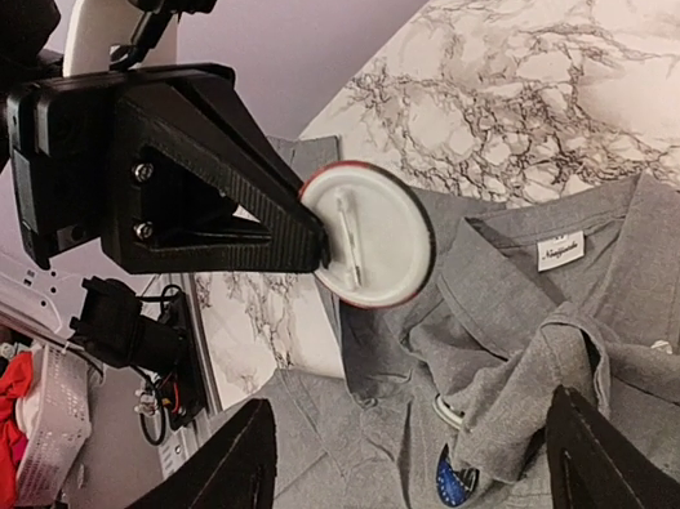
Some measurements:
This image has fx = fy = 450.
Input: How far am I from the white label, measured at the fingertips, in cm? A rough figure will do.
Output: 21
